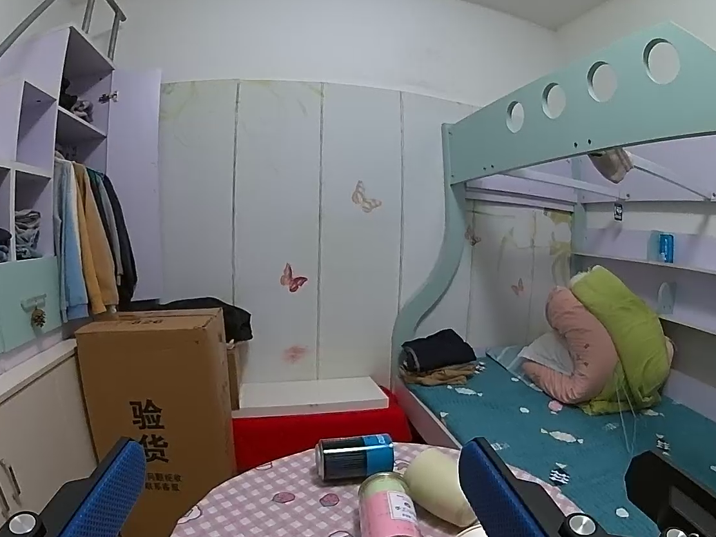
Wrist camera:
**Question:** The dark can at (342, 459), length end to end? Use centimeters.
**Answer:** Best guess, 11 centimetres.

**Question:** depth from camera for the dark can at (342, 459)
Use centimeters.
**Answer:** I'd say 55 centimetres.

